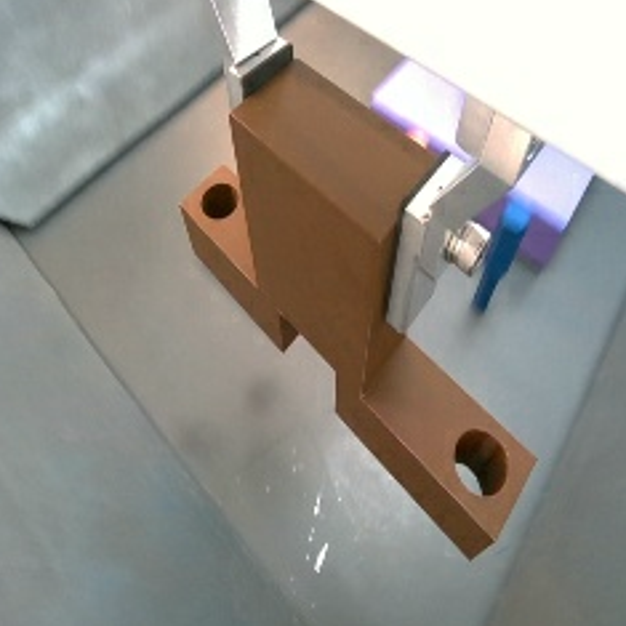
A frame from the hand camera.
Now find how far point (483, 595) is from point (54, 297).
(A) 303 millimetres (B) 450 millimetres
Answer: (B) 450 millimetres
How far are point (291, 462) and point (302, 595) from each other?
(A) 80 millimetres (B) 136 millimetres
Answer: (A) 80 millimetres
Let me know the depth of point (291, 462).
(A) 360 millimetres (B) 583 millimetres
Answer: (A) 360 millimetres
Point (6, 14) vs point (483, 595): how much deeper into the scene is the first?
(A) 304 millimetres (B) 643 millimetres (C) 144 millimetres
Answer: (C) 144 millimetres
